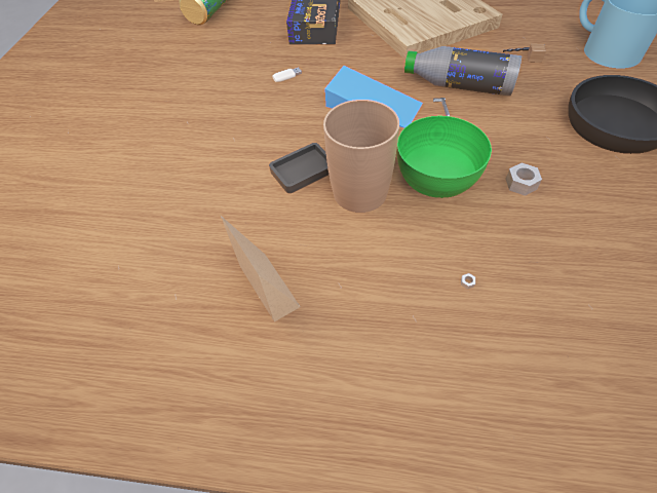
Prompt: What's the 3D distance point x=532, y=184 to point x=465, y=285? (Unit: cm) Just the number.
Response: 15.5

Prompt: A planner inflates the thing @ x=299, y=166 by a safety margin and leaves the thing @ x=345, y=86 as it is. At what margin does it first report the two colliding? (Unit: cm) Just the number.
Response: 8.5

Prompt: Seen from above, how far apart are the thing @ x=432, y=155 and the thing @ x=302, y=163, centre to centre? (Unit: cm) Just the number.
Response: 16.7

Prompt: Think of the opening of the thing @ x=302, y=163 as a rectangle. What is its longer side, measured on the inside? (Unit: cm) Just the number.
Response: 6.3

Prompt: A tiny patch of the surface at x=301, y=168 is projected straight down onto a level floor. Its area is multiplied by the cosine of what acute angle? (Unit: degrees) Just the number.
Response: 0

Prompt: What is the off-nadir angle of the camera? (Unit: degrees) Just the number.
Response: 36

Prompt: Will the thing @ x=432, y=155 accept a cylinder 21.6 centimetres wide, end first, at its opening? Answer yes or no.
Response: No.

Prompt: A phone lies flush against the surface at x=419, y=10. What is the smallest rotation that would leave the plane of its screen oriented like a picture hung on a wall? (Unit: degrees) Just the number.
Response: 90

